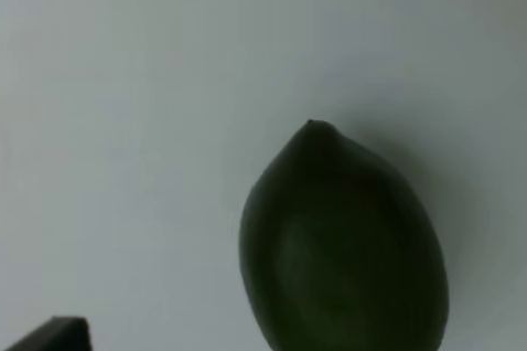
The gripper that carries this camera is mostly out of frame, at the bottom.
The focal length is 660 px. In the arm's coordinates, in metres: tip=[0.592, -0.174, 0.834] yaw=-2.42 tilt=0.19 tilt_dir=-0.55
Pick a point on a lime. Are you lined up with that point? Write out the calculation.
Lime: pixel (343, 263)
Going straight down, the gripper lands at: (350, 253)
Error right in the picture ~ -0.003 m
Error up in the picture ~ -0.003 m
Picture right, in the arm's axes = (cos(yaw), sin(yaw)) = (cos(-2.42), sin(-2.42)) = (-0.751, -0.661)
Picture up, in the arm's axes = (-sin(yaw), cos(yaw)) = (0.661, -0.751)
Move = error right * picture right + error up * picture up = -0.003 * (-0.751, -0.661) + (-0.003) * (0.661, -0.751) = (0.000, 0.004) m
New position = tip + move = (0.592, -0.174) + (0.000, 0.004) = (0.592, -0.170) m
Distance to move = sqrt(0.000**2 + 0.004**2) = 0.004 m
Lined up (within 0.02 m)? 0.004 < 0.02, so yes
